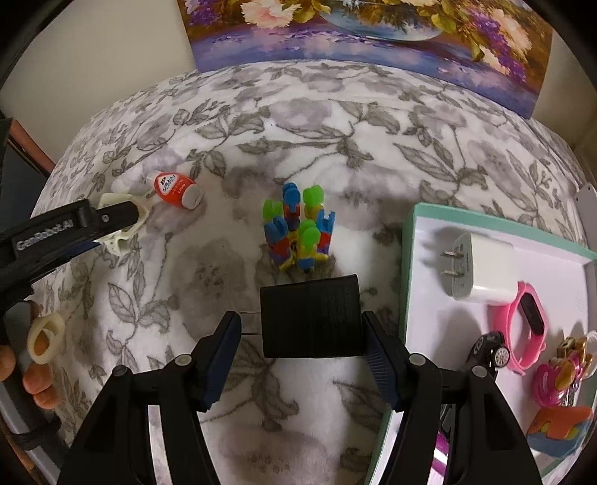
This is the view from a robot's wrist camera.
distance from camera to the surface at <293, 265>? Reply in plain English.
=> 14.6 cm.
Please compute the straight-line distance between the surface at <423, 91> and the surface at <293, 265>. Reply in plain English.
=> They're about 26.7 cm apart.
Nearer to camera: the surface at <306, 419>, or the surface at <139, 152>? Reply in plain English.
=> Pretty sure it's the surface at <306, 419>.
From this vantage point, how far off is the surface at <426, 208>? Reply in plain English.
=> 11.7 cm or so.
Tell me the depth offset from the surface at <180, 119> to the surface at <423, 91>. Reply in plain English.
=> Looks like -3.3 cm.
